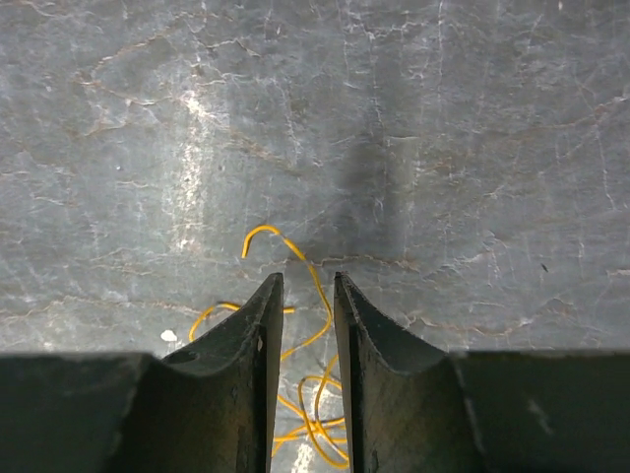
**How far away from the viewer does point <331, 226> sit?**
That's 0.152 meters.

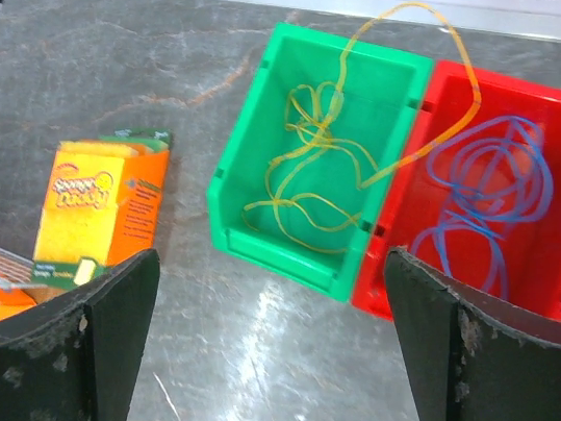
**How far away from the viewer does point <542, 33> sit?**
That's 0.341 meters.

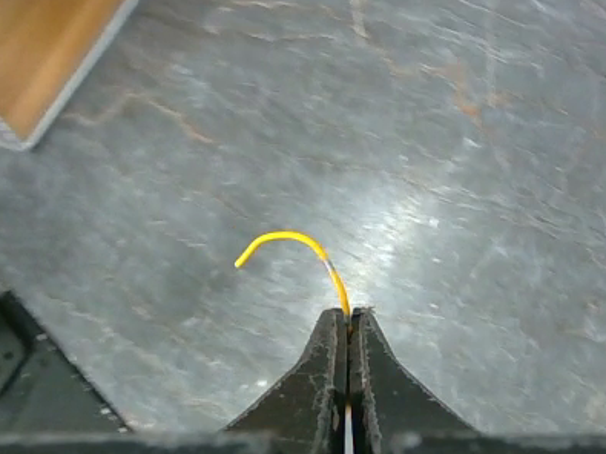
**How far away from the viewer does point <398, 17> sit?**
That's 0.361 meters.

